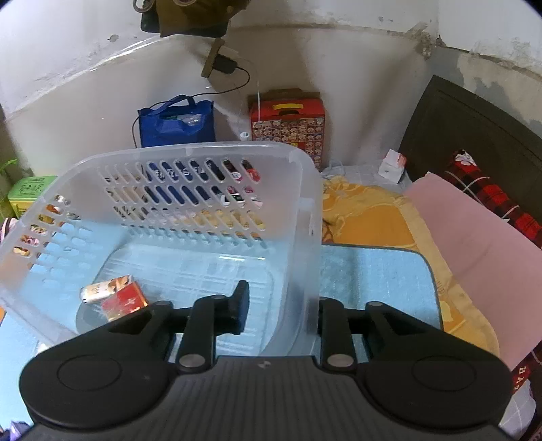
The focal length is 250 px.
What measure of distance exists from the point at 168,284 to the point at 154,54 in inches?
28.35

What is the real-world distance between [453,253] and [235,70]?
78.0cm

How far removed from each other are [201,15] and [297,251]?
570 mm

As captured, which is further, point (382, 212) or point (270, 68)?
point (270, 68)

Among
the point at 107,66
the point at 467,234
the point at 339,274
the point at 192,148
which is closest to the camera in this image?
the point at 192,148

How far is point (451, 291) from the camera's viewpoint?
16.43 inches

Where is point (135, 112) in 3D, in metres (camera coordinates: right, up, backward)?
(-0.443, 0.381, -0.690)

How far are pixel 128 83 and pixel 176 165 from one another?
698 mm

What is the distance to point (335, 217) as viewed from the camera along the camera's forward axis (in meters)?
0.601

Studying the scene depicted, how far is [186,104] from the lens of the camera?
69.7 cm

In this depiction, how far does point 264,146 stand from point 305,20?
2.340ft

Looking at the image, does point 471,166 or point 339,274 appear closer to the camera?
point 339,274

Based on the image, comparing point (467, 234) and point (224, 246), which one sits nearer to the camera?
point (224, 246)

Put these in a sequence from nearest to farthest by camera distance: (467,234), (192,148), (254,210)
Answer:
(192,148) < (254,210) < (467,234)

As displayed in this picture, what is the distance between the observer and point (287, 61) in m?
0.672

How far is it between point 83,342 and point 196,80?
0.807 meters

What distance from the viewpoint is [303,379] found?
0.158 ft

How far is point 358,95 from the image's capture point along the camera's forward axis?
30.68 inches

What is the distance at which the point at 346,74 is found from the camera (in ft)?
2.359

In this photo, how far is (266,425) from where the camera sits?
35 mm

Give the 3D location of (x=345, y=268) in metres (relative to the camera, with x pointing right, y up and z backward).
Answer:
(0.077, -0.041, -0.245)

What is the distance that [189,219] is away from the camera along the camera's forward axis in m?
0.220

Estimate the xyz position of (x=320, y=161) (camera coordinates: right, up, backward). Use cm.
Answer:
(19.4, 24.9, -91.2)
